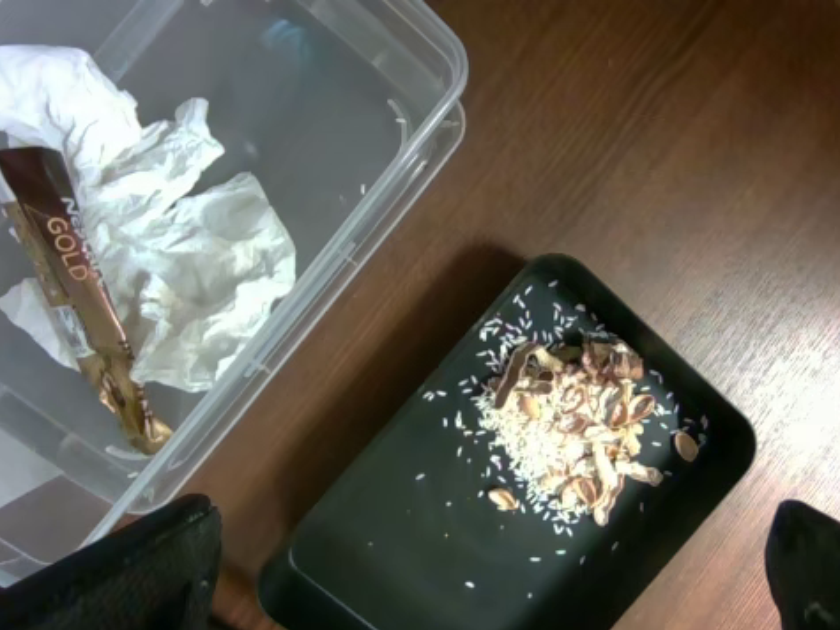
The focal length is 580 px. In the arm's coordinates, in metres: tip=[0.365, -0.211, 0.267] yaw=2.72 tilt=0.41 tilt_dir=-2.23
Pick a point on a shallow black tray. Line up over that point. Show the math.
Shallow black tray: pixel (379, 560)
Spot straight below the gripper: (448, 360)
Gap right in the image ≈ -0.044 m
Gap up in the image ≈ -0.130 m
Image right, in the arm's axes = (cos(yaw), sin(yaw)) = (cos(2.72), sin(2.72)) = (-0.912, 0.409)
Image up, in the arm's axes = (-sin(yaw), cos(yaw)) = (-0.409, -0.912)
Move = gap right × image right + gap up × image up = -0.044 × (-0.912, 0.409) + (-0.130) × (-0.409, -0.912) = (0.093, 0.101) m
Target = tip + move = (0.365, -0.211) + (0.093, 0.101) = (0.458, -0.110) m
Distance to move = √(0.093² + 0.101²) = 0.137 m
Lined up before moving (within 0.02 m)? 0.137 ≥ 0.02, so no
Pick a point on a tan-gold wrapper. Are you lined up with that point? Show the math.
Tan-gold wrapper: pixel (25, 170)
Spot straight below the gripper: (448, 360)
Gap right in the image ≈ -0.208 m
Gap up in the image ≈ 0.097 m
Image right, in the arm's axes = (cos(yaw), sin(yaw)) = (cos(2.72), sin(2.72)) = (-0.912, 0.409)
Image up, in the arm's axes = (-sin(yaw), cos(yaw)) = (-0.409, -0.912)
Move = gap right × image right + gap up × image up = -0.208 × (-0.912, 0.409) + 0.097 × (-0.409, -0.912) = (0.150, -0.174) m
Target = tip + move = (0.365, -0.211) + (0.150, -0.174) = (0.515, -0.385) m
Distance to move = √(0.150² + (-0.174)²) = 0.230 m
Lined up (within 0.02 m)? 0.230 ≥ 0.02, so no
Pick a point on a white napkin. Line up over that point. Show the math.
White napkin: pixel (195, 253)
Spot straight below the gripper: (448, 360)
Gap right in the image ≈ -0.145 m
Gap up in the image ≈ 0.061 m
Image right, in the arm's axes = (cos(yaw), sin(yaw)) = (cos(2.72), sin(2.72)) = (-0.912, 0.409)
Image up, in the arm's axes = (-sin(yaw), cos(yaw)) = (-0.409, -0.912)
Move = gap right × image right + gap up × image up = -0.145 × (-0.912, 0.409) + 0.061 × (-0.409, -0.912) = (0.107, -0.115) m
Target = tip + move = (0.365, -0.211) + (0.107, -0.115) = (0.472, -0.326) m
Distance to move = √(0.107² + (-0.115)²) = 0.157 m
Lined up before moving (within 0.02 m)? 0.157 ≥ 0.02, so no
